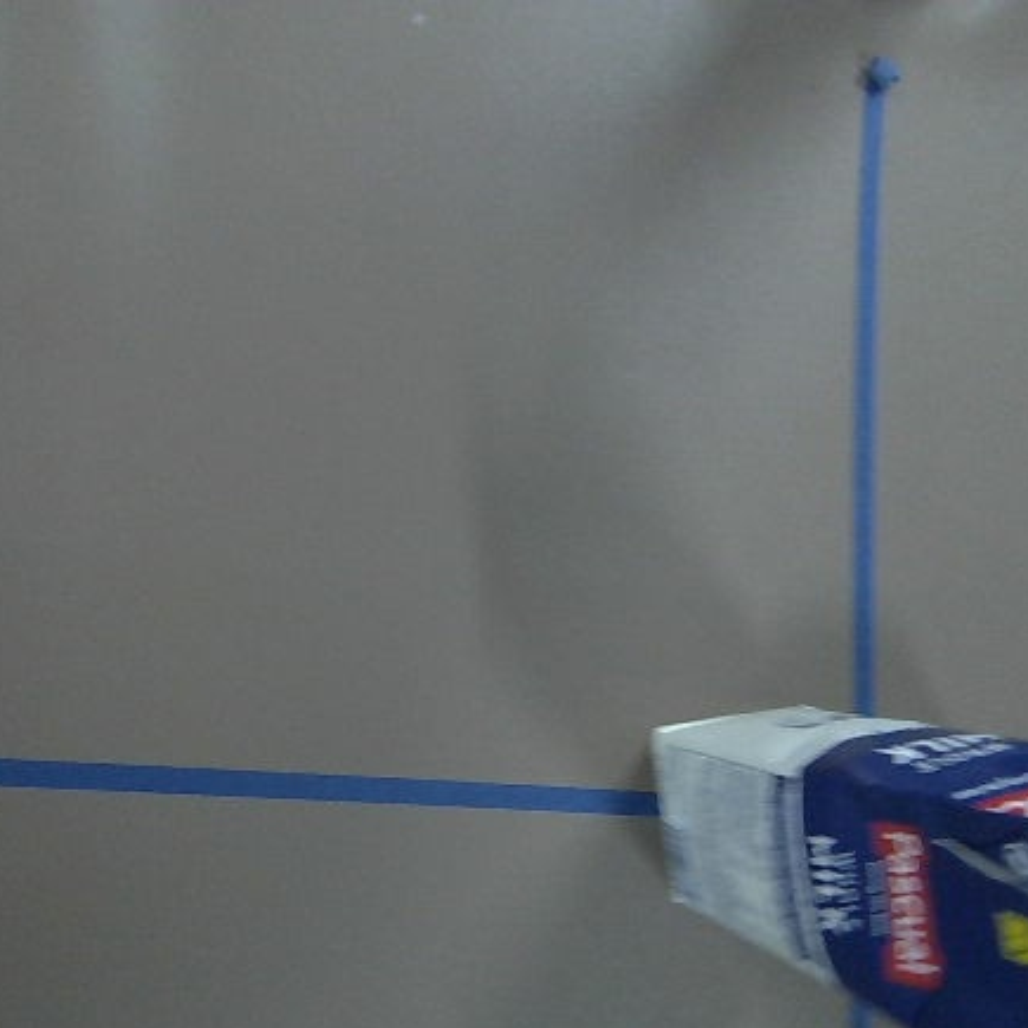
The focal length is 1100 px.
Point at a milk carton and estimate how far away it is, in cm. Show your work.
Pixel: (937, 887)
Opposite edges: (899, 1022), (950, 731)
Apparent size = sqrt((950 - 899)**2 + (1022 - 731)**2) = 295 px
Real size ~ 8.2 cm
Depth = focal length * real size / apparent size = 1100 * 8.2 / 295 = 30.6 cm
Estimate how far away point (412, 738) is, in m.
0.427
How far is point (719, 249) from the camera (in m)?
0.464
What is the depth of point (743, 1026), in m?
0.453
